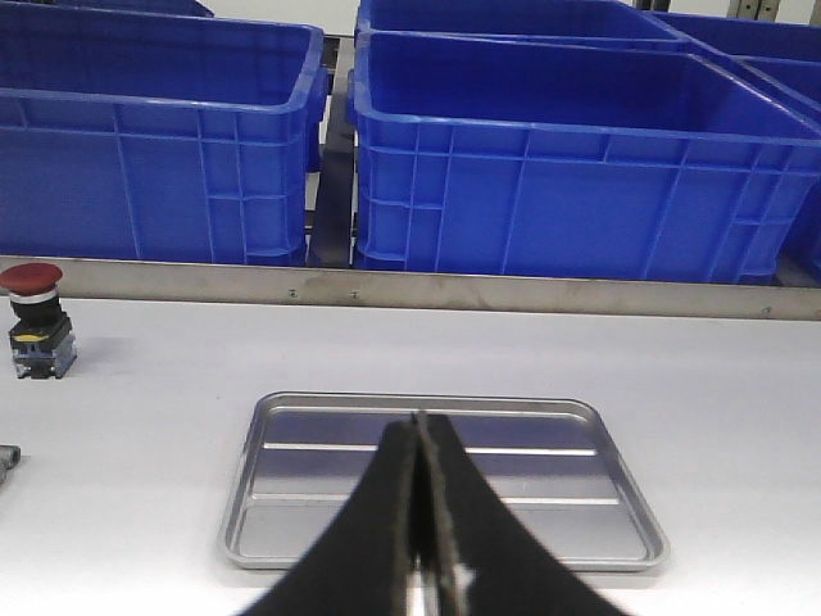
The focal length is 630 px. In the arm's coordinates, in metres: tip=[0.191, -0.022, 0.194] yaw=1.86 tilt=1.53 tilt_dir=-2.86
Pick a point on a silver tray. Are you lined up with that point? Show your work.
Silver tray: pixel (548, 456)
Going straight down, the gripper lands: below the image
Error right in the image ≈ 0.095 m
Error up in the image ≈ 0.243 m
Image right, in the arm's axes = (cos(yaw), sin(yaw)) = (cos(1.86), sin(1.86)) = (-0.285, 0.958)
Image up, in the arm's axes = (-sin(yaw), cos(yaw)) = (-0.958, -0.285)
Move = error right × image right + error up × image up = 0.095 × (-0.285, 0.958) + 0.243 × (-0.958, -0.285) = (-0.260, 0.022) m
Goal = tip + move = (0.191, -0.022) + (-0.260, 0.022) = (-0.069, 0.000) m
Length of the move = √((-0.260)² + 0.022²) = 0.261 m
Lined up (within 0.02 m)? 0.261 ≥ 0.02, so no
